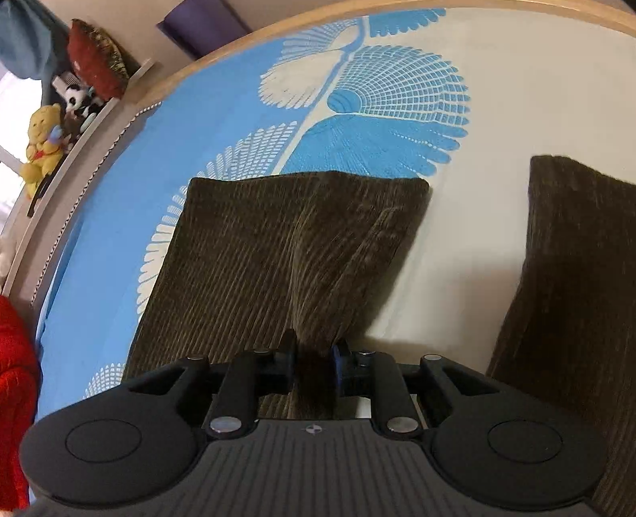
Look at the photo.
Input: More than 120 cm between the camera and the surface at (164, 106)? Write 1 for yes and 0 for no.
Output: 0
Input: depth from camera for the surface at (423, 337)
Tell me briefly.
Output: That's 15.2 cm.
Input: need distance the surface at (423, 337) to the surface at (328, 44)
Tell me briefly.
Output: Somewhere around 40.4 cm.
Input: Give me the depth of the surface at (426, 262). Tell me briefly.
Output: Roughly 17.0 cm from the viewpoint.
